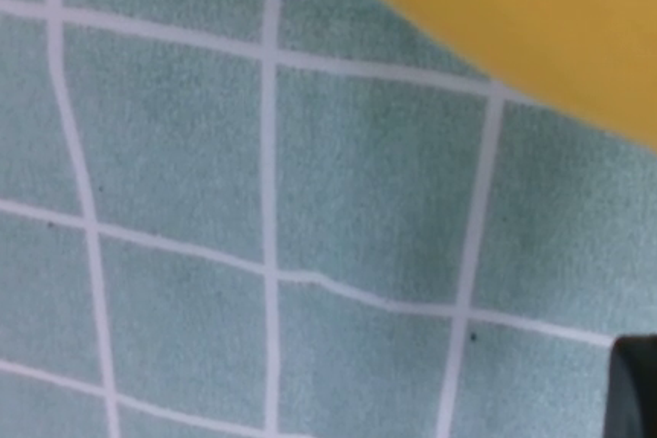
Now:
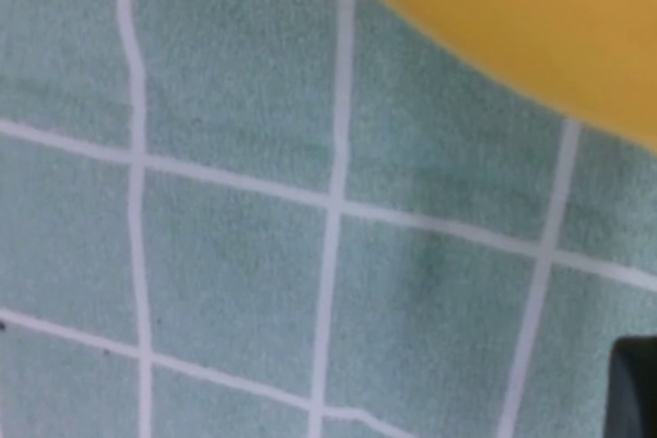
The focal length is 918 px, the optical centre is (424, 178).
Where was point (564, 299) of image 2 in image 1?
[519, 143]
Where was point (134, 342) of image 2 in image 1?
[78, 212]
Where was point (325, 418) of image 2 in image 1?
[281, 282]
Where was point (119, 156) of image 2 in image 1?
[35, 11]
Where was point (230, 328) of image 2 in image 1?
[174, 193]
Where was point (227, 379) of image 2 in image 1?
[177, 246]
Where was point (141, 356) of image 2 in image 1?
[86, 227]
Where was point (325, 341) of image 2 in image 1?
[273, 201]
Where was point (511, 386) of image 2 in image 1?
[469, 239]
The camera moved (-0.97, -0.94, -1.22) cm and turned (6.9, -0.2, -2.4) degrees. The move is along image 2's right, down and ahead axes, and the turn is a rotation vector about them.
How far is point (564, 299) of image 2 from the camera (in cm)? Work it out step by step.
Same point in image 1: (519, 143)
Lens distortion: small
Corrected for the turn = (519, 143) rotated by (-6.9, 0.2, 2.4) degrees = (522, 258)
Parallax in x = 522 - 564 = -42 px
Pixels from centre = 522 - 424 = 98 px
Depth = (focal length * move right - pixels from centre * move ahead) / parallax = (918 * (-0.97) - 98 * (-1.22)) / (-42) = (-890.46 - (-119.56)) / (-42) = -770.9 / (-42) = 18.4 cm
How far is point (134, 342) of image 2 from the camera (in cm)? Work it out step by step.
Same point in image 1: (78, 212)
Lens distortion: small
Corrected for the turn = (78, 212) rotated by (-6.9, 0.2, 2.4) degrees = (74, 309)
Parallax in x = 74 - 134 = -60 px
Pixels from centre = 74 - 424 = -350 px
Depth = (focal length * move right - pixels from centre * move ahead) / parallax = (918 * (-0.97) - (-350) * (-1.22)) / (-60) = (-890.46 - 427) / (-60) = -1317.46 / (-60) = 22.0 cm
